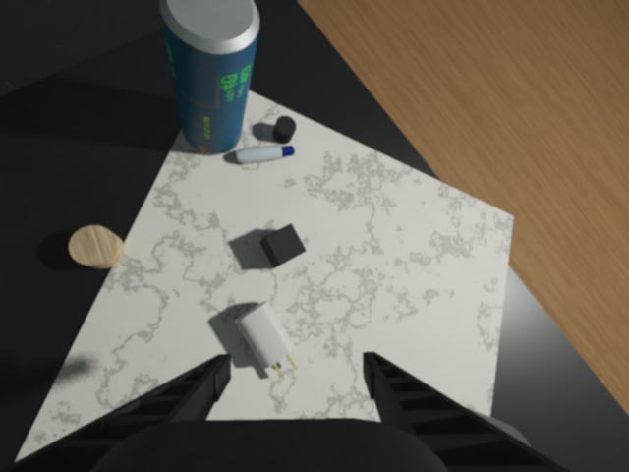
Find the distance between the surface at <77, 240> and the camera.
[1] 22.6 cm [2] 10.1 cm [3] 15.1 cm
[1] 22.6 cm
Find the distance between the plug at <265, 335> and the camera.
[1] 36.7 cm [2] 53.7 cm [3] 25.1 cm [4] 78.7 cm
[3] 25.1 cm
Find the distance between the surface at <575, 459> and the camera.
[1] 34.8 cm [2] 16.3 cm
[1] 34.8 cm
Find the distance between the surface at <617, 190> and the camera.
[1] 268.4 cm [2] 453.2 cm [3] 159.0 cm
[3] 159.0 cm
Find the distance between the can at <210, 67> and the camera.
[1] 18.2 cm [2] 8.4 cm [3] 3.9 cm [4] 39.4 cm
[1] 18.2 cm
